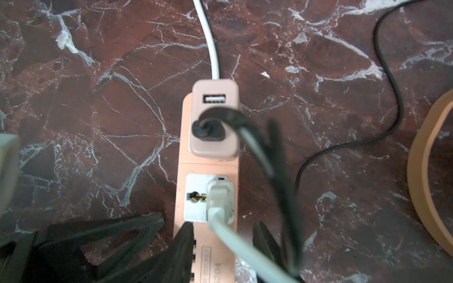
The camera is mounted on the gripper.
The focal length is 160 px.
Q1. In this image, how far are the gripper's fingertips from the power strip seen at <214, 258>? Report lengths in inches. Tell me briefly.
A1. About 1.6 in.

